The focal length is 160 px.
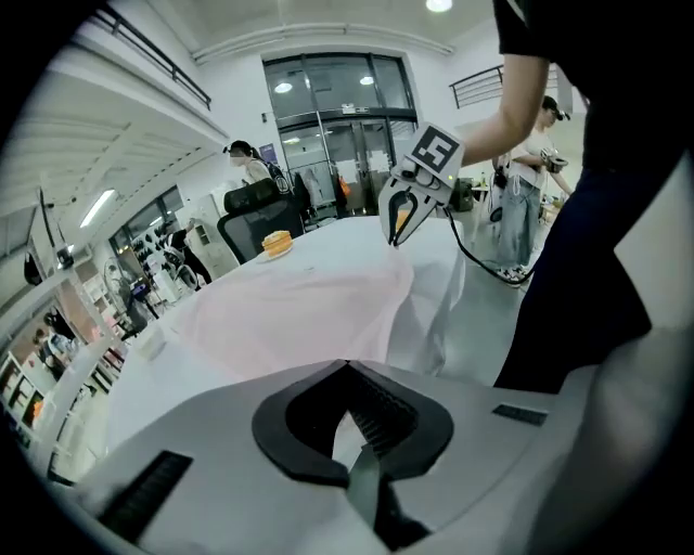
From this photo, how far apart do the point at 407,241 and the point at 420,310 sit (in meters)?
0.291

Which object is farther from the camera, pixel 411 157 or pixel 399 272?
pixel 399 272

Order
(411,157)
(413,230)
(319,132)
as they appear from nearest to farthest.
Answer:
1. (411,157)
2. (413,230)
3. (319,132)

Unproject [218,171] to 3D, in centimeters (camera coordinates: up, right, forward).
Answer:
(214.1, -260.5, 244.7)

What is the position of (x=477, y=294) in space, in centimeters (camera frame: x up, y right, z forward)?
(-14.7, 113.5, 120.8)

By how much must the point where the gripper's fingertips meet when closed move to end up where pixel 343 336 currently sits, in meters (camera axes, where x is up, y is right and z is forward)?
(-0.031, -0.014, 0.115)

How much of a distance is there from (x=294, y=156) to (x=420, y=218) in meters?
3.852

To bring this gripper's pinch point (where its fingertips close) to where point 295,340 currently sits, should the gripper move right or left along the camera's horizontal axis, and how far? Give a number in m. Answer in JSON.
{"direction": "left", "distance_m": 0.086}

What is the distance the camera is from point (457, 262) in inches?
13.19

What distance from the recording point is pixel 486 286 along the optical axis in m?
1.252

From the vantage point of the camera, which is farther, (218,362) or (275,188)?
(275,188)

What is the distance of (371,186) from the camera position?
145.75 inches

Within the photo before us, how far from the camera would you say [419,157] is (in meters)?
0.197

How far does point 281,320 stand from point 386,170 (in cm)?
446.9

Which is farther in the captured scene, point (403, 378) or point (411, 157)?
point (411, 157)

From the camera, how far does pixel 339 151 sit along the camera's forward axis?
10.402ft

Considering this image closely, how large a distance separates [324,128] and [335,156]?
0.698 m

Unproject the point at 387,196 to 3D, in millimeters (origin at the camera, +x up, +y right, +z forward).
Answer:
(140, 69, 261)

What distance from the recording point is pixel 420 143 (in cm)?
18.6

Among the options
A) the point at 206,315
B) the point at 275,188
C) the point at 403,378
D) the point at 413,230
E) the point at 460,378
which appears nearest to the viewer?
the point at 403,378

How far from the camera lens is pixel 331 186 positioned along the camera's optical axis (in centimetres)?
342.5

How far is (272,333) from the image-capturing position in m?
0.250

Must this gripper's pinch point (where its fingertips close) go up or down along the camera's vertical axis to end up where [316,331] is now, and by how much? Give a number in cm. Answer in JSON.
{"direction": "down", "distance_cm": 2.9}

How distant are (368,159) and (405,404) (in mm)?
4433

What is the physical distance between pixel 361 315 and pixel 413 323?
0.080 m

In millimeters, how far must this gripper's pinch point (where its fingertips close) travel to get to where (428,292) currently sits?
210

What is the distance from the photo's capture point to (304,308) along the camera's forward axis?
11.51 inches
